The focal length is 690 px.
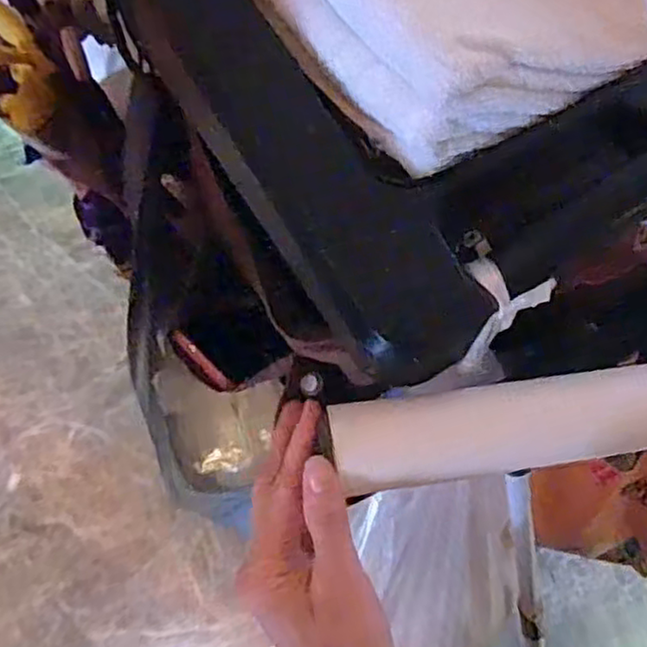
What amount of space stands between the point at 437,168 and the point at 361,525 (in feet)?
0.97

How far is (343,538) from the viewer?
0.34m

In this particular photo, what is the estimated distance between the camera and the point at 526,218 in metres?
0.40

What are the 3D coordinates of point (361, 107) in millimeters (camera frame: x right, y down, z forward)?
(23, -115, 360)

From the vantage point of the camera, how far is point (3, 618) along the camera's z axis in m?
1.35

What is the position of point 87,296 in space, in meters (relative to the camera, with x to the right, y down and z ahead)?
(-0.483, -0.068, 1.590)

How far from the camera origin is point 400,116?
0.34 metres

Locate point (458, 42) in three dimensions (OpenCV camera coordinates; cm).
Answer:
(6.4, -13.1, 30.6)

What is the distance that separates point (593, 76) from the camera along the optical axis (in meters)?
0.36

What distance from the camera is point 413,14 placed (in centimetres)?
30.7

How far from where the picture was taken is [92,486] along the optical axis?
1.45 m

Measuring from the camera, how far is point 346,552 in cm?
33.3

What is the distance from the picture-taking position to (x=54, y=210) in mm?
1673
